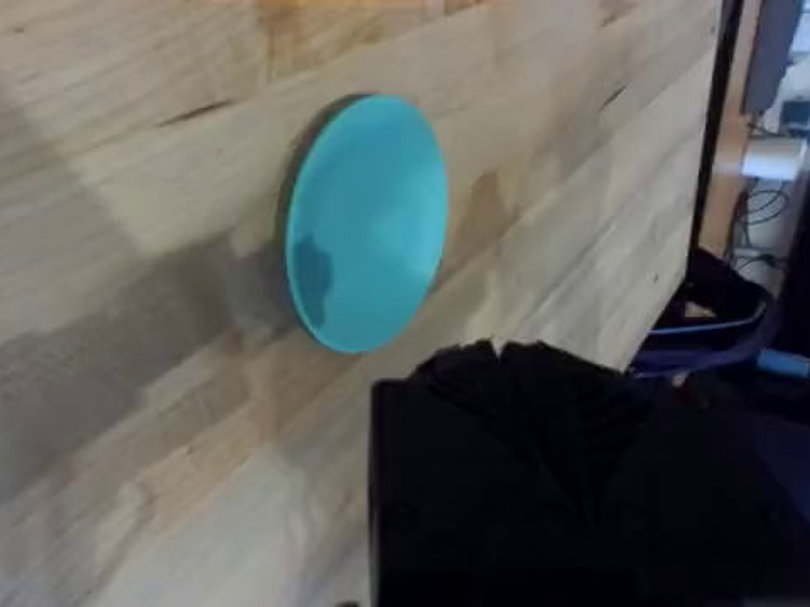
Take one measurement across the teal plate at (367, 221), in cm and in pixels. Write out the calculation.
Actual span ≈ 11.4 cm
Opposite edges: (366, 96), (366, 351)
Span in pixels = 351 - 96 = 255 px
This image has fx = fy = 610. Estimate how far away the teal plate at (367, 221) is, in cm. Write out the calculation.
Depth = focal length * actual span / span in pixels = 610 * 11.4 / 255 = 27.3 cm
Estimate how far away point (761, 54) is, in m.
1.778
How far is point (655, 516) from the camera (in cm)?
12.2
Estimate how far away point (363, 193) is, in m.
0.270
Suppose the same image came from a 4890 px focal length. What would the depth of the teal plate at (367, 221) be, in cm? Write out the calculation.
Depth = focal length * actual span / span in pixels = 4890 * 11.4 / 255 = 218.6 cm
